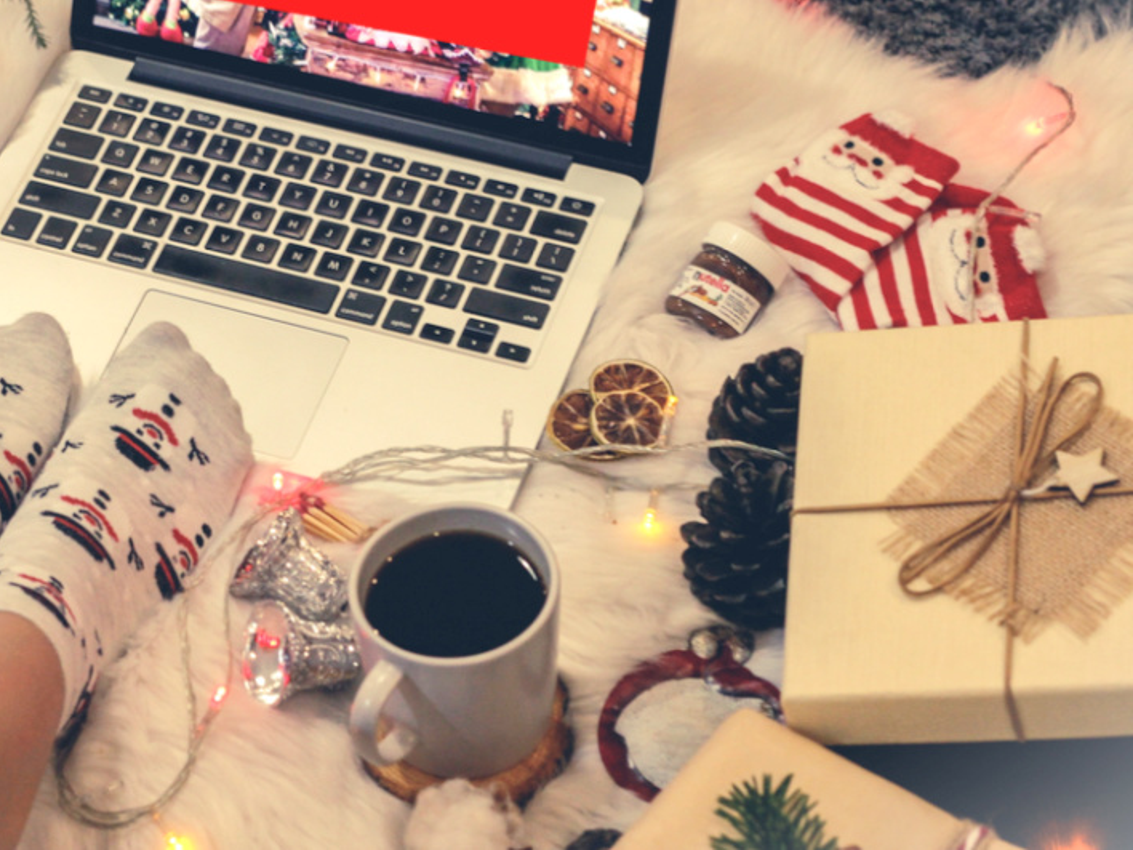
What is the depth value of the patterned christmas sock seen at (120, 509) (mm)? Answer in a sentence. Along the camera's viewing axis, the patterned christmas sock seen at (120, 509) is 972 mm out.
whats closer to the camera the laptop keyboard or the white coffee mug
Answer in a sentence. Of the laptop keyboard and the white coffee mug, the camera is closer to the white coffee mug.
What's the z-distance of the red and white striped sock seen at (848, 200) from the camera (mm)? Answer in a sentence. Along the camera's viewing axis, the red and white striped sock seen at (848, 200) is 998 mm out.
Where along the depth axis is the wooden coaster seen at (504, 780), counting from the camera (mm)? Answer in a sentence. The wooden coaster seen at (504, 780) has a depth from the camera of 882 mm.
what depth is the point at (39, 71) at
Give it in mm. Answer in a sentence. The point at (39, 71) sits 1092 mm from the camera.
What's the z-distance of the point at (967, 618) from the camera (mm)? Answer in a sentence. From where the picture was taken, the point at (967, 618) is about 821 mm away.
